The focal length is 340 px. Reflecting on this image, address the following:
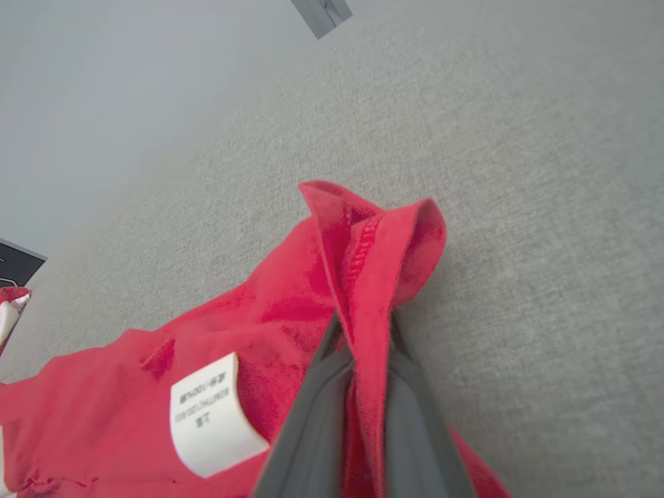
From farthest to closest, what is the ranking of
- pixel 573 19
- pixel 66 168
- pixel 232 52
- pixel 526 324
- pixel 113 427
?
pixel 66 168 → pixel 232 52 → pixel 113 427 → pixel 573 19 → pixel 526 324

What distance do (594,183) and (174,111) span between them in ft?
2.405

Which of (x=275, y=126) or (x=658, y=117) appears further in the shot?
(x=275, y=126)

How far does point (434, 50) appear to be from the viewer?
18.5 centimetres

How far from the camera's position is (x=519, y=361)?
0.302 feet

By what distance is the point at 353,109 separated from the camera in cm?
20.1

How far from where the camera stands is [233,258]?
196 mm

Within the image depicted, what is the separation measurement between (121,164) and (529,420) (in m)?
0.883

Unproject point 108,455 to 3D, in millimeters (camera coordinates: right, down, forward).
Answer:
(-97, 90, 153)

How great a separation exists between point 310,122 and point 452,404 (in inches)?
7.35

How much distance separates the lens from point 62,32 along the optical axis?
0.558 metres

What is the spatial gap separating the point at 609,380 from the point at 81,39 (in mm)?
780

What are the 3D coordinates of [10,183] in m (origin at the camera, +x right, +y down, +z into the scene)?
(-0.719, -0.146, 0.791)

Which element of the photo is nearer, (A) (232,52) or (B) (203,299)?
(B) (203,299)

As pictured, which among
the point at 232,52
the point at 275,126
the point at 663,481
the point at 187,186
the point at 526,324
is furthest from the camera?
the point at 232,52

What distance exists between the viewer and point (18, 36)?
55.9 centimetres

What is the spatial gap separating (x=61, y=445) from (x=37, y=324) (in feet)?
0.876

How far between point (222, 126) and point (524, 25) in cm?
27.1

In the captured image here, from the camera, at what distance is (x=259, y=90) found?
1.093 feet

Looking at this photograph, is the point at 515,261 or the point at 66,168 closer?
the point at 515,261

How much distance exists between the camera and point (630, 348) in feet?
0.257

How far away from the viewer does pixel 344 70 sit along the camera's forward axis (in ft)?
0.774

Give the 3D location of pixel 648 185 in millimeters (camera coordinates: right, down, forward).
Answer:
(93, -19, 91)
